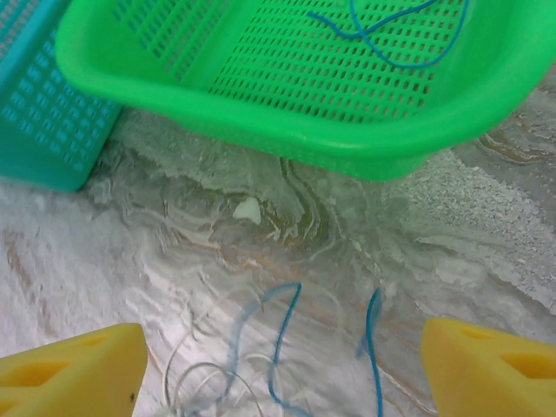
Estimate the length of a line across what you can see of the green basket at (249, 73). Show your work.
Actual size ≈ 20.1 cm
Edge pixels: (84, 89), (531, 89)
Size in pixels = 531 − 84 = 447 px
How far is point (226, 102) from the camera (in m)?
0.15
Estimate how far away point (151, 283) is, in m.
0.23
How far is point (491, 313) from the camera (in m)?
0.17
